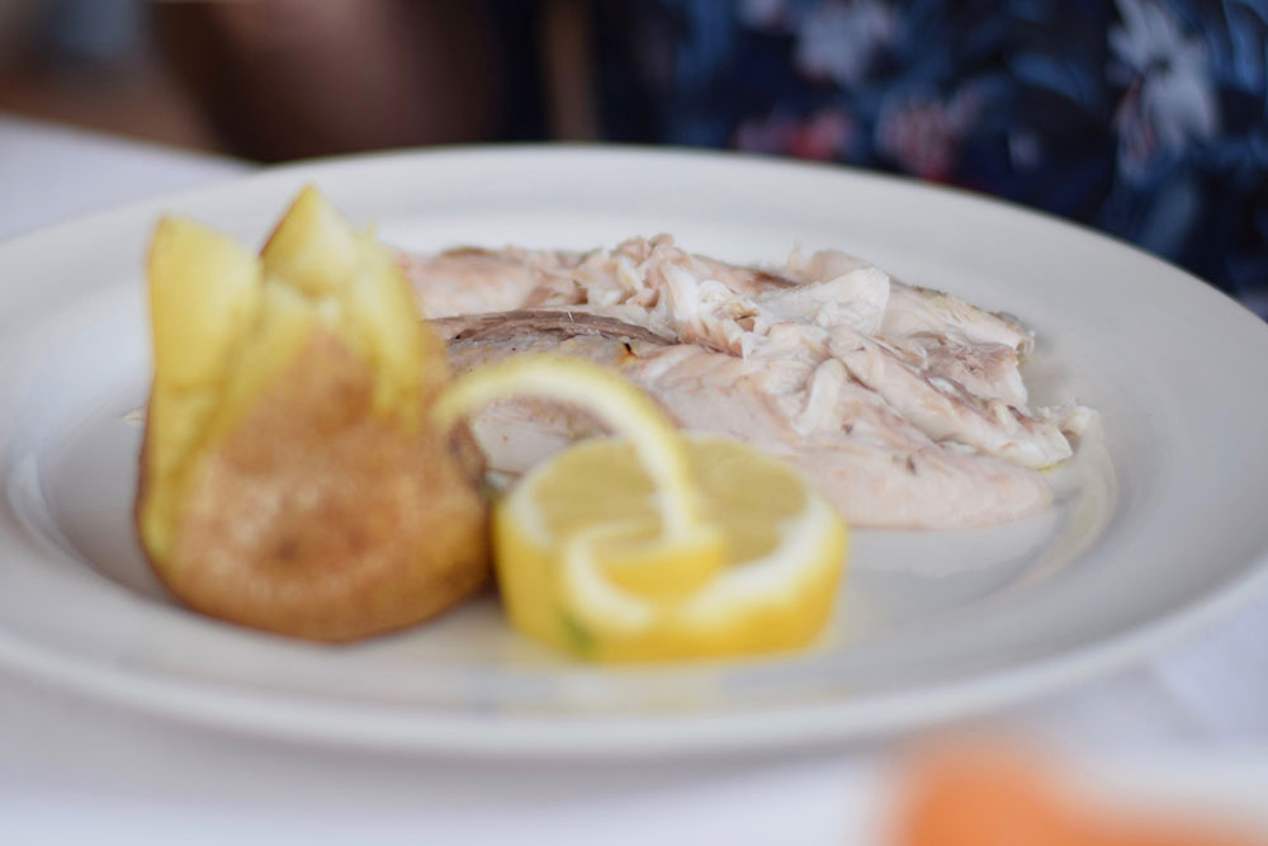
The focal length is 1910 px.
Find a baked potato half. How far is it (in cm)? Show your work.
Location: (303, 435)
Opposite edges: (235, 241), (364, 633)
Size in the image = sqrt((364 - 235)^2 + (633 - 241)^2) = 413 px
Actual size: about 6.5 cm
Depth = focal length * actual size / size in the image = 1910 * 6.5 / 413 = 30.1 cm
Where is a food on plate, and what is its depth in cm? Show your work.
Location: (772, 368)
Opposite edges: (412, 282), (1067, 439)
Size in the image = sqrt((1067 - 412)^2 + (439 - 282)^2) = 674 px
Actual size: about 13.7 cm
Depth = focal length * actual size / size in the image = 1910 * 13.7 / 674 = 38.8 cm
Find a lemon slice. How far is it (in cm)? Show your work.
Location: (652, 532)
Opposite edges: (439, 421), (827, 615)
Size in the image = sqrt((827 - 439)^2 + (615 - 421)^2) = 434 px
Actual size: about 6.7 cm
Depth = focal length * actual size / size in the image = 1910 * 6.7 / 434 = 29.5 cm
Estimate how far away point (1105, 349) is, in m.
0.422
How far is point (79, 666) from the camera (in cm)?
27.9
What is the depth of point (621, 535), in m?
0.297
